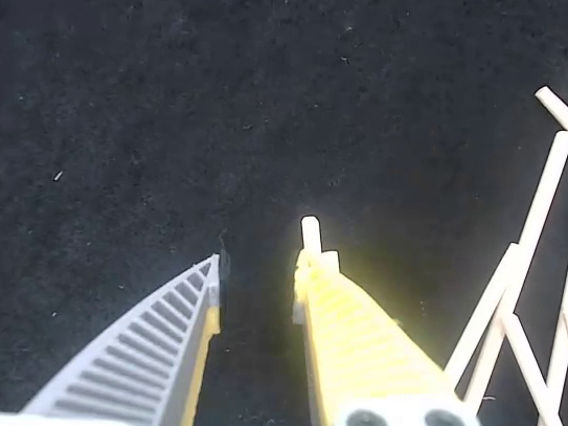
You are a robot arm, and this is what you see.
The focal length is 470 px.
**Is point [478, 416] more distant from the camera than 10 inches? (yes/no)**
No.

**How far back from the lens is point [17, 30], in inches?**
Looks like 5.8 inches.

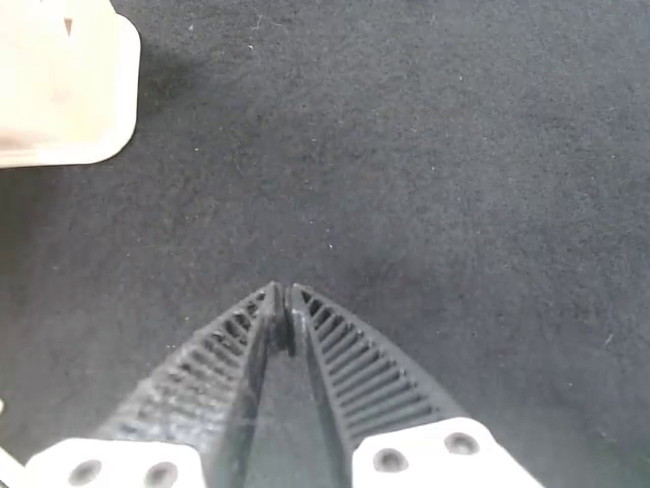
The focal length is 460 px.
**Is point [413, 390] more distant from the camera than 7.5 inches? (yes/no)**
No.

**How far back from the lens is point [288, 273], in inches?**
Looks like 6.7 inches.

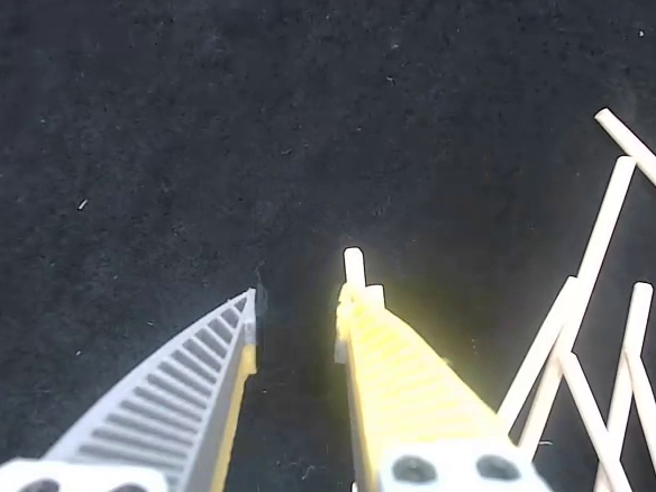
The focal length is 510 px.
**Is point [539, 109] more distant from the camera than 4.2 inches? (yes/no)**
Yes.

**How far back from the lens is point [303, 75], in inches?**
Looks like 6.2 inches.

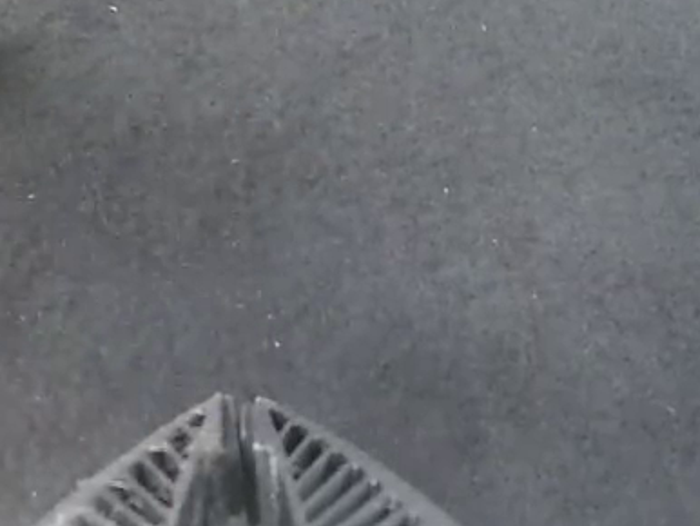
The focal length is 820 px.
**Is point [9, 523] more distant from the camera than 8 inches? (yes/no)**
No.

**How far back from the lens is point [505, 213], in inches?**
Looks like 7.2 inches.

